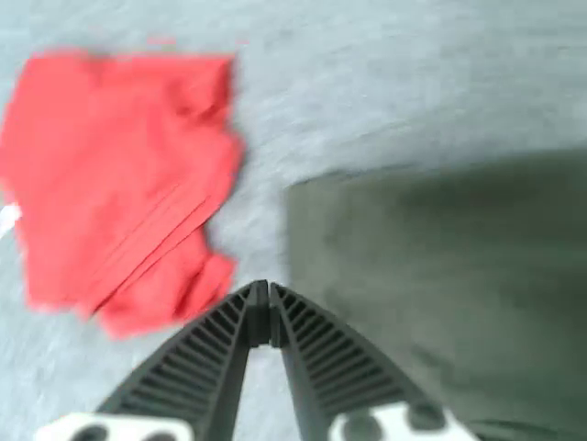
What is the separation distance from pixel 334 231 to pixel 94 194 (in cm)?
14.2

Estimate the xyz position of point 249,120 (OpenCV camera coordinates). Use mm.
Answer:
(-27, -63, 260)

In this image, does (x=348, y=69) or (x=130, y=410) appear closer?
(x=130, y=410)

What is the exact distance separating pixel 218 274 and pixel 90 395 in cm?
12.3

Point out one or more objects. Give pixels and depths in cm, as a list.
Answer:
- crumpled red shirt (120, 175): 24.5 cm

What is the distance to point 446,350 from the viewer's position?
225 mm

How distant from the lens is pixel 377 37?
0.245 m

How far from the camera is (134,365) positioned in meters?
0.268

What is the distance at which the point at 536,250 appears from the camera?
220 millimetres

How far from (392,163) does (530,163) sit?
72mm

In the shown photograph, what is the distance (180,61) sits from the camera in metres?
0.267

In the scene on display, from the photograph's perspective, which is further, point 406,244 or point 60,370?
point 60,370

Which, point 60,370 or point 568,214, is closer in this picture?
point 568,214

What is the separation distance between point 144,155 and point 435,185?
6.64 inches

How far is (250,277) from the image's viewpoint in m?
0.254

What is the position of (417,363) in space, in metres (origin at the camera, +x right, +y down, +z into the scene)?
(0.069, 0.078, 0.228)

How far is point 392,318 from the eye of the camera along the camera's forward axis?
233 mm

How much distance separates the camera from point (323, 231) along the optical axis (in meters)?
0.246
